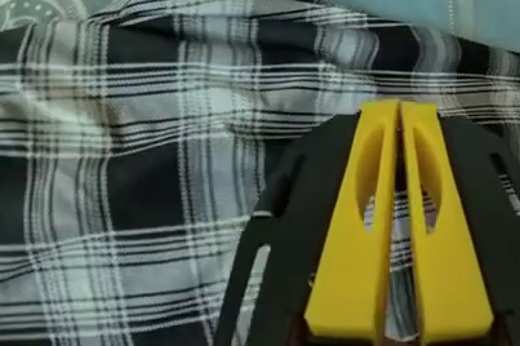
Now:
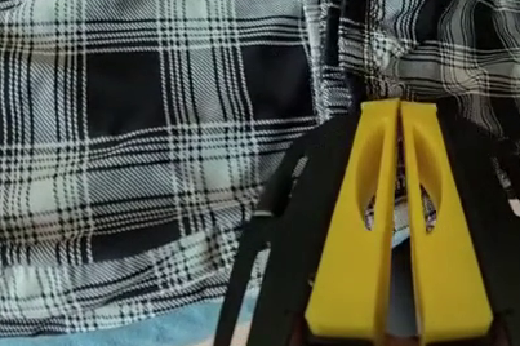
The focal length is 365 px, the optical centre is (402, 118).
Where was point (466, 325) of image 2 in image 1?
on the gripper
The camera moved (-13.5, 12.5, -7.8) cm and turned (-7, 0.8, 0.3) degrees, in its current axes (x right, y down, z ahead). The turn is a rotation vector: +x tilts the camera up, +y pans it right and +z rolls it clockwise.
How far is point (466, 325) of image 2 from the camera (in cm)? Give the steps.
Match in image 1: it moves with the camera, so can't triangulate
Estimated depth ≈ 6.3 cm
